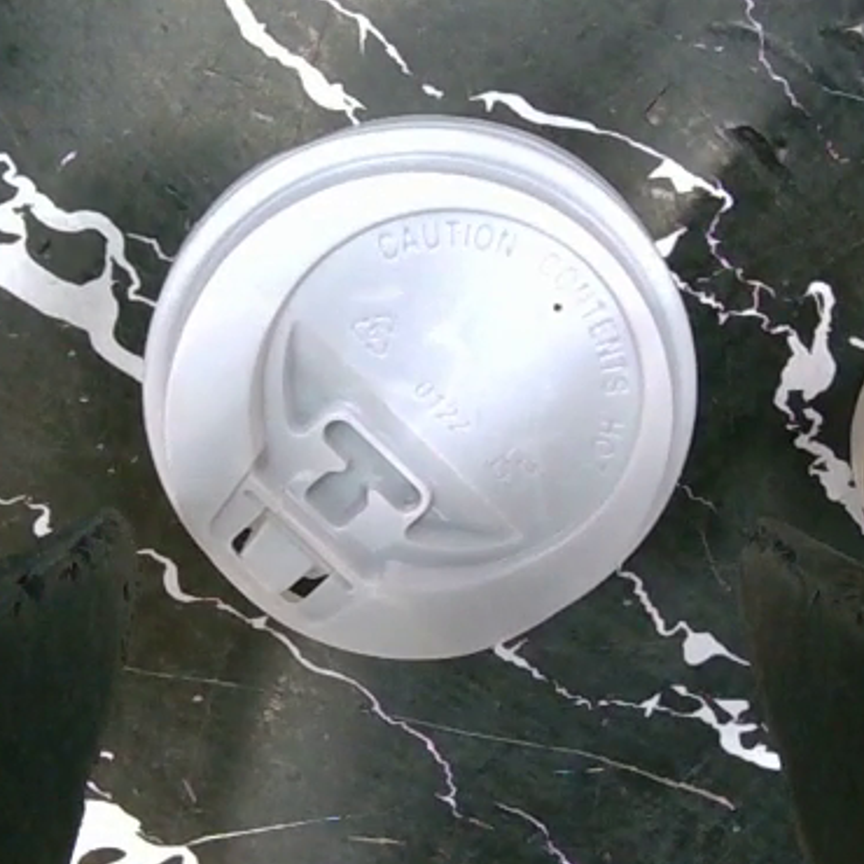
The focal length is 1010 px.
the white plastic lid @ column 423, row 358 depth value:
0.154 m
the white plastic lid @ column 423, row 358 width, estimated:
0.084 m
